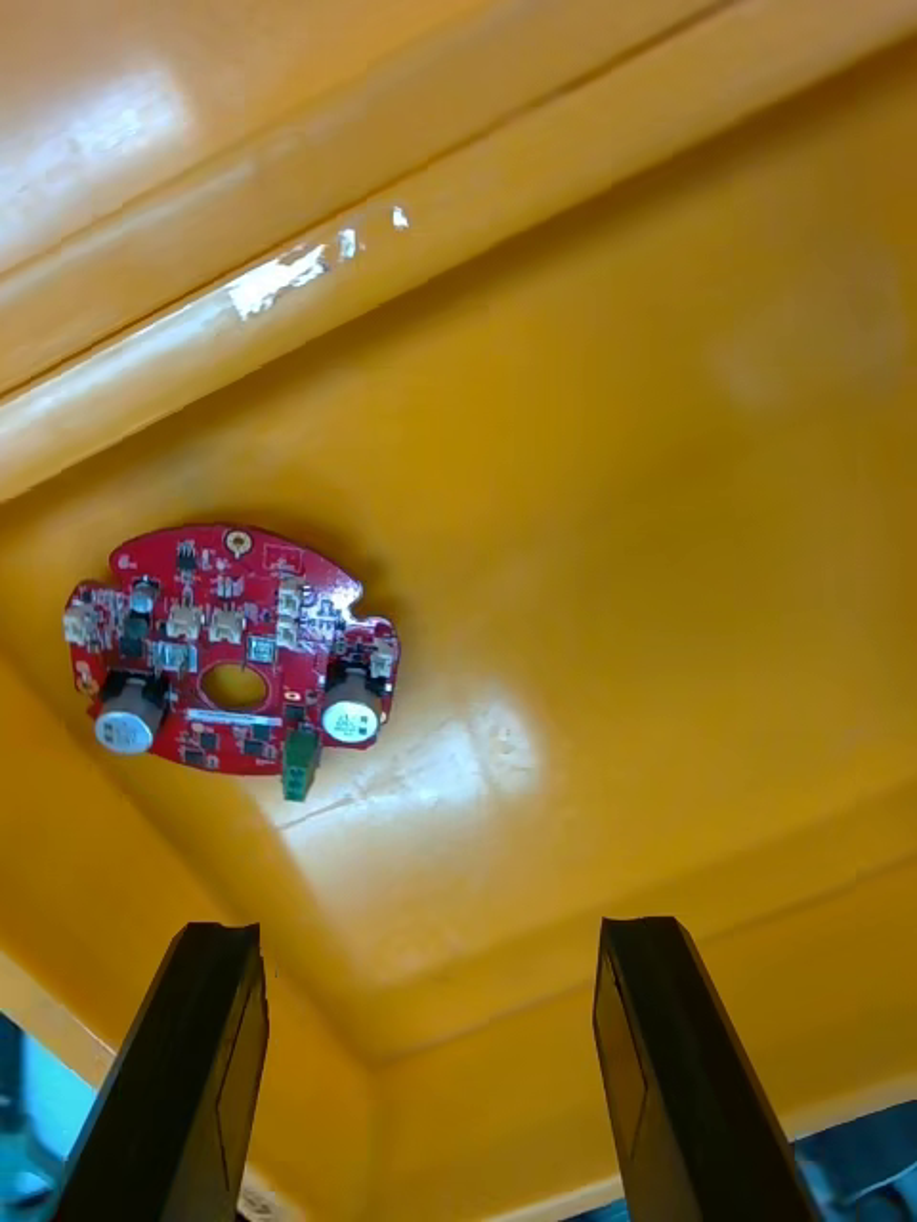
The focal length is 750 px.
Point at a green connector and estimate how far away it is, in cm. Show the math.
Location: (300, 753)
Edges: (300, 728), (300, 800)
Span in pixels = 800 - 728 = 72 px
Physical span ≈ 2.2 cm
Distance from the camera = focal length × physical span / span in pixels = 750 × 2.2 / 72 = 22.9 cm
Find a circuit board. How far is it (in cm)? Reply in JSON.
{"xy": [167, 613], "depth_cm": 20.3}
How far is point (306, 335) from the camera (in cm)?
12.6
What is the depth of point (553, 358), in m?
0.19
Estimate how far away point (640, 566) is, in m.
0.22
